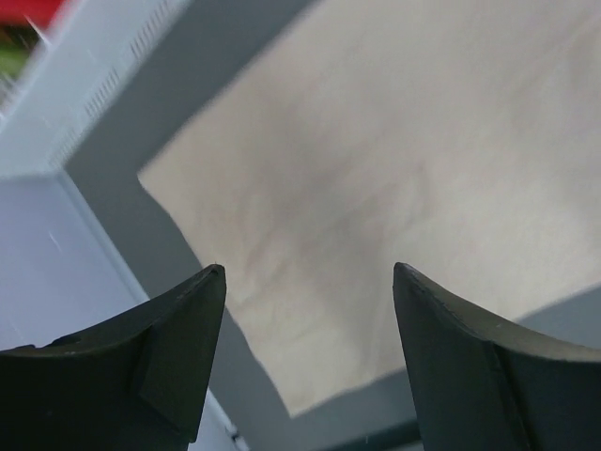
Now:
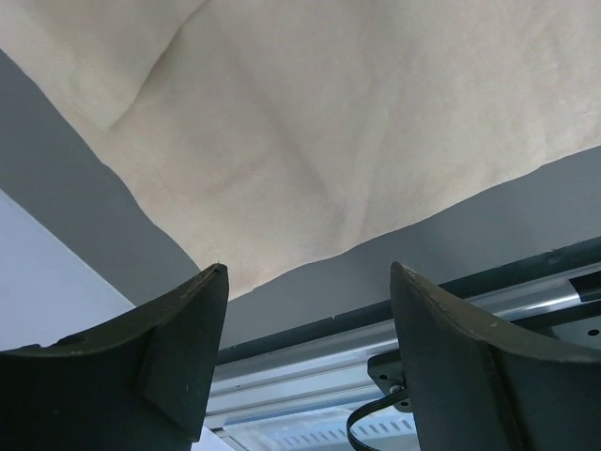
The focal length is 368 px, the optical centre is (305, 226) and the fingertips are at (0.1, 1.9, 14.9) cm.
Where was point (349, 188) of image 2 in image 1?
[371, 328]
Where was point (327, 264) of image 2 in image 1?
[356, 396]
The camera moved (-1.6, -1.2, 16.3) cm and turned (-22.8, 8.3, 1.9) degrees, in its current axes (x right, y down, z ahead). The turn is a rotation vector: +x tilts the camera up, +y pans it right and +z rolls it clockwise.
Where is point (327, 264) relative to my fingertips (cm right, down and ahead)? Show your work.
Same point in image 1: (356, 396)
Lens distortion: small, but the parallax is too slight for a reliable depth
Depth by eye ≈ 23.5 cm
Right of the camera = (x - centre x) · depth / focal length = (327 - 305) · 23.5 / 368 = 1.4 cm
Down from the camera = (y - centre y) · depth / focal length = (264 - 226) · 23.5 / 368 = 2.4 cm
Offset = (right, down, depth) - fingertips = (1.4, 2.4, 23.5) - (0.1, 1.9, 14.9) = (1.3, 0.5, 8.6) cm
Between the fingers? no
